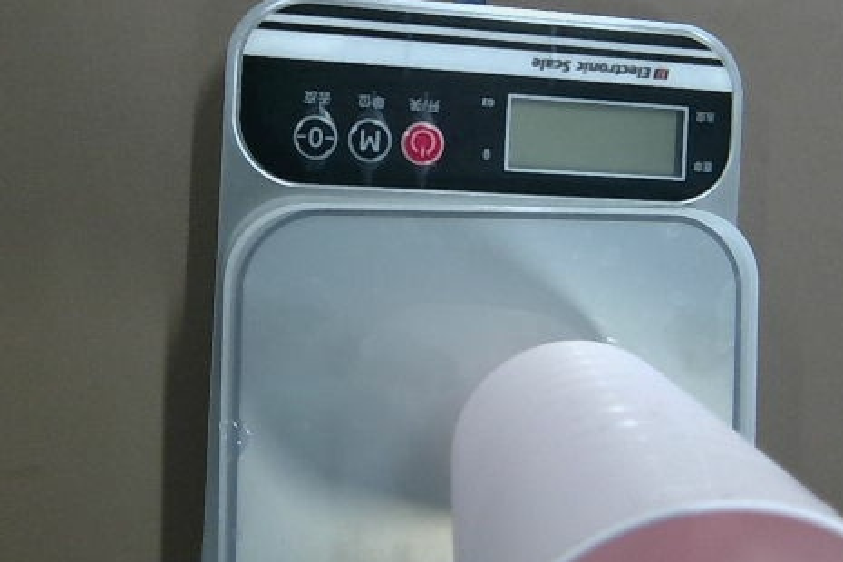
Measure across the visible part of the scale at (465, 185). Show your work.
Actual size ≈ 14.6 cm
Edges: (219, 298), (755, 322)
Size in the image = √((755 − 219)² + (322 − 298)²) = 537 px
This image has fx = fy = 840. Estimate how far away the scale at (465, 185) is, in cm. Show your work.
Distance from the camera = focal length × actual size ÷ size in the image = 840 × 14.6 ÷ 537 = 22.8 cm
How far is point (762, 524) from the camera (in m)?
0.148
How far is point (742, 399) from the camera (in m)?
0.234
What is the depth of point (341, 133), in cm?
22.5
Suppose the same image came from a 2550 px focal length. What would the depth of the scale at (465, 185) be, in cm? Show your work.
Distance from the camera = focal length × actual size ÷ size in the image = 2550 × 14.6 ÷ 537 = 69.3 cm
